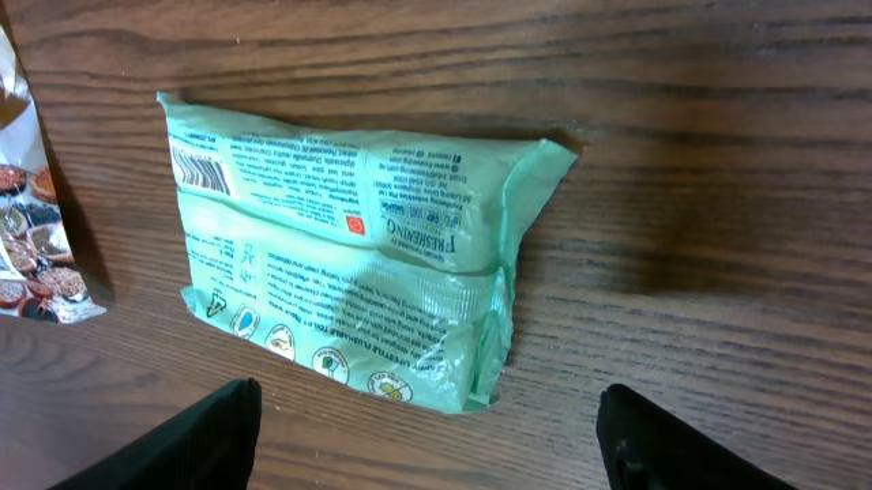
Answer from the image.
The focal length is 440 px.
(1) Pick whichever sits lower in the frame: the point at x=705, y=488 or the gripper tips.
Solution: The point at x=705, y=488
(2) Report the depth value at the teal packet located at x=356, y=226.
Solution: Around 11.4cm
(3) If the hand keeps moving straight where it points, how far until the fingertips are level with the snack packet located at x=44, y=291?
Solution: Around 10.5cm
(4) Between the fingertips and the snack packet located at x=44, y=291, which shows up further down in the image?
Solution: The fingertips
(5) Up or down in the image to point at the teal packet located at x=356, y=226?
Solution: Up
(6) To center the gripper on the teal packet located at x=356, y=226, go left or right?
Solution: Left
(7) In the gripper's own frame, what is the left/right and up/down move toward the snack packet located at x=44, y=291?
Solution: Left: 18.3cm / down: 3.5cm
